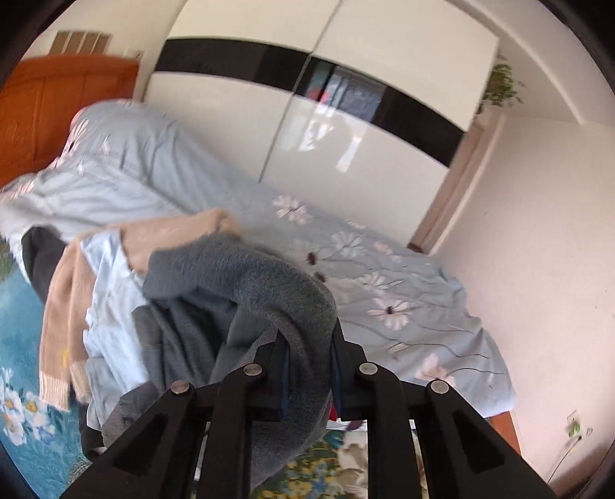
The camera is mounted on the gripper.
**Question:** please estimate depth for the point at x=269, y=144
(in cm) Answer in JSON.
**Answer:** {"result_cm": 121.2}

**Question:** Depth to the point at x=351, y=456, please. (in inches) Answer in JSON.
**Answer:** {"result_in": 11.5}

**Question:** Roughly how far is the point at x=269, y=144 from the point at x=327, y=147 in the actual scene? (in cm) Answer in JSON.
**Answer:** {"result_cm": 32.6}

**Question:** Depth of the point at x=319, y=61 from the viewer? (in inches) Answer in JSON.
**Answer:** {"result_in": 37.4}

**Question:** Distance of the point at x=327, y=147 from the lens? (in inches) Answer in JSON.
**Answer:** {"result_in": 47.4}

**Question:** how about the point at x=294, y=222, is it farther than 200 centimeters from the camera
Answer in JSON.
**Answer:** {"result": false}

